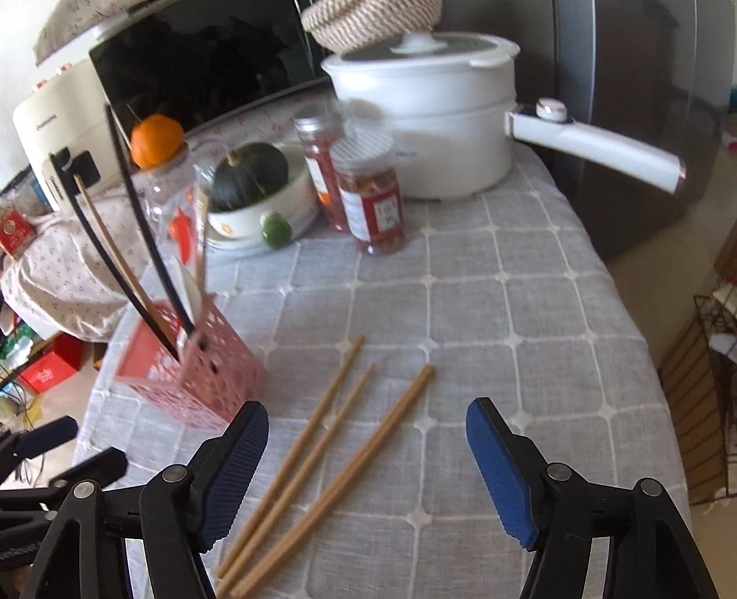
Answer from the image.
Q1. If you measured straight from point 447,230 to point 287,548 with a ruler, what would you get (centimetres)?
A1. 34.0 centimetres or so.

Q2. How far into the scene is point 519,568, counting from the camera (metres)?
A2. The depth is 0.153 metres.

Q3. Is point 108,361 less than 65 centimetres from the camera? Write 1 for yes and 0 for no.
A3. 1

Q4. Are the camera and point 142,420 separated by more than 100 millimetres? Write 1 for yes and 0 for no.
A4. 1

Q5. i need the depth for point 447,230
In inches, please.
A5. Roughly 14.2 inches.

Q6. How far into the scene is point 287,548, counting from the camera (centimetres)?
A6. Its depth is about 18.7 centimetres.

